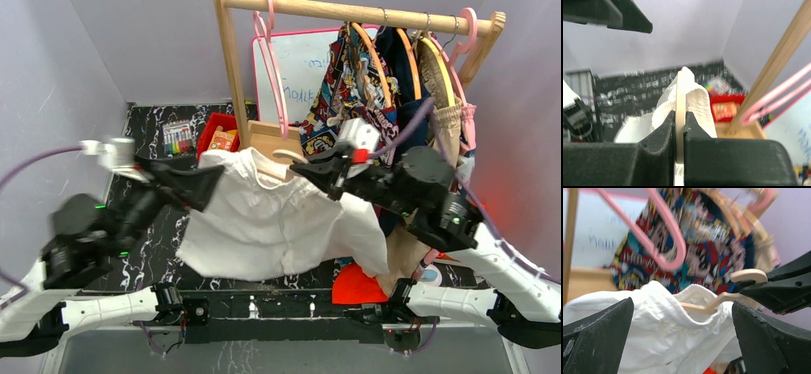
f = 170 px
What's nearer the camera in this picture, the spot at pixel (684, 15) or the spot at pixel (766, 75)?
Answer:
It looks like the spot at pixel (766, 75) is nearer.
Quick one: depth of the spot at pixel (667, 79)? Roughly is fine.
Answer:
About 0.84 m.
What distance separates the spot at pixel (713, 55) from the camera? Roughly is fine.
Answer:
Looks like 1.02 m.
Would you say the spot at pixel (799, 112) lies more than 0.38 m from where the camera is? Yes or no?
Answer:
Yes.
